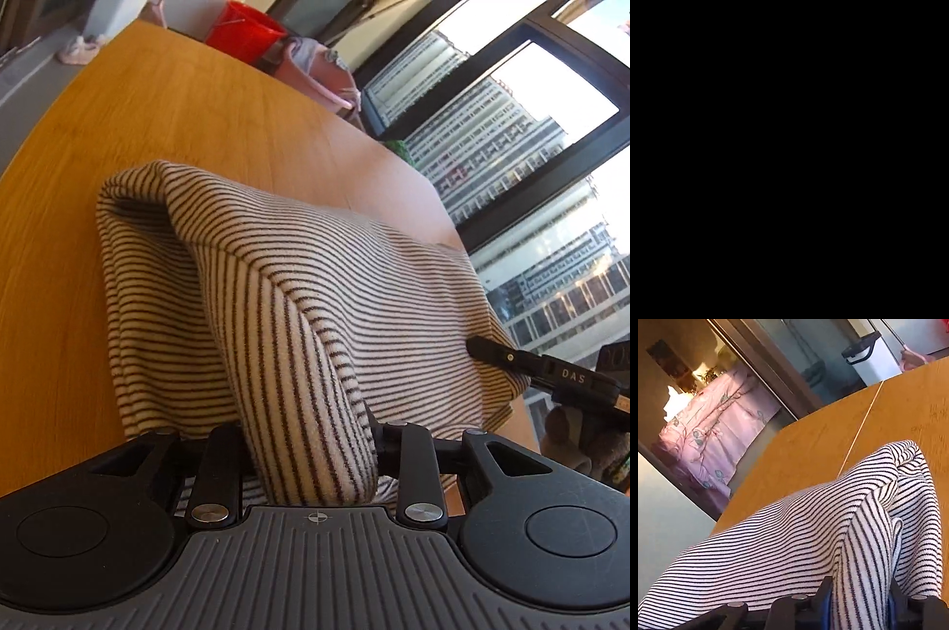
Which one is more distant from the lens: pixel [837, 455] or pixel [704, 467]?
pixel [704, 467]
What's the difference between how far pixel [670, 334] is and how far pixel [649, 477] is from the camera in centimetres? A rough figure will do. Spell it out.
two hundred seventy-five centimetres
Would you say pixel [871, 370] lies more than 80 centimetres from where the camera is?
yes
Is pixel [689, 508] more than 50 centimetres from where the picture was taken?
yes
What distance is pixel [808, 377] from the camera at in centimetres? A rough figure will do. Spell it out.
one hundred seventy-six centimetres
